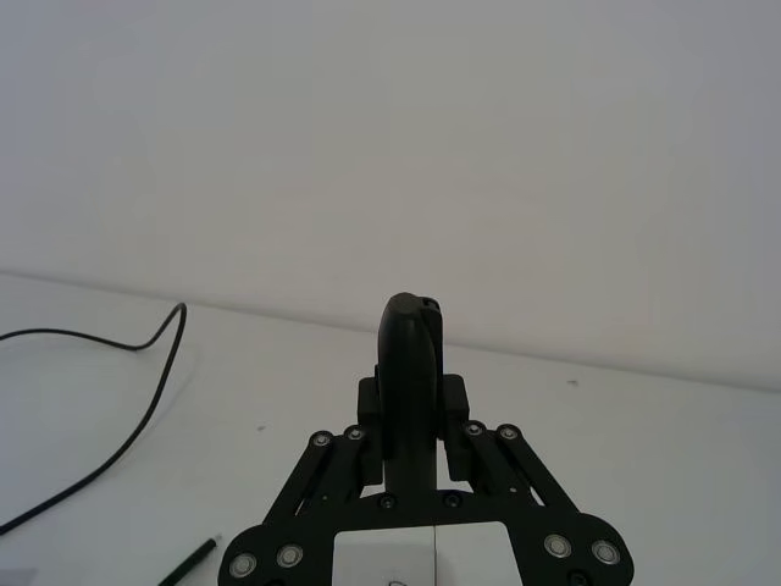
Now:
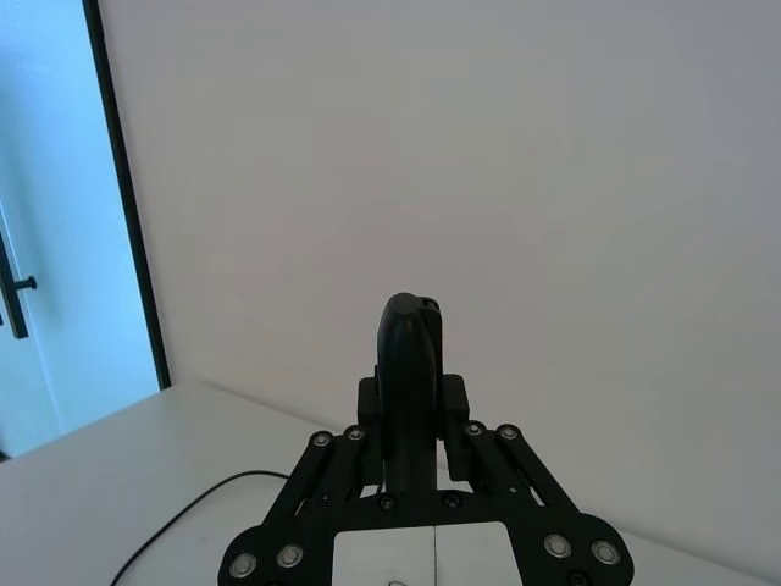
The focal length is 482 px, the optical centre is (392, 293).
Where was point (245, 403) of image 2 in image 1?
[35, 279]
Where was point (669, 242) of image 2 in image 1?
[499, 17]
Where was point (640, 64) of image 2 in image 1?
out of view
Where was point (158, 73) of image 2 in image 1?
out of view
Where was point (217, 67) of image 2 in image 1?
out of view
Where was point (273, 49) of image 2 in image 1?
out of view
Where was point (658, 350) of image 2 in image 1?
[489, 147]
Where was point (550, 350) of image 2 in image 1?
[385, 161]
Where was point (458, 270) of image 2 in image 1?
[279, 72]
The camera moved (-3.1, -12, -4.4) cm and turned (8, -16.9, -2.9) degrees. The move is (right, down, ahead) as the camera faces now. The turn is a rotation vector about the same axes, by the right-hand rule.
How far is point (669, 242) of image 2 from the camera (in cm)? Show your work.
In image 1: (499, 17)
Lens distortion: small
Without the rotation = (499, 17) rotated by (-8, 16.9, 2.9) degrees = (663, 84)
Disparity in y = 84 − 242 = -158 px
Pixels from centre = 84 − 293 = -209 px
Depth = (focal length × move down − pixels from centre × move ahead) / disparity = (482 × (-12) − (-209) × (-4.4)) / (-158) = (-5784 − 919.6) / (-158) = -6703.6 / (-158) = 42.4 cm
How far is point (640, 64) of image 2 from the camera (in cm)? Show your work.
In image 1: out of view, so can't triangulate
Depth by eye ≈ 39.0 cm
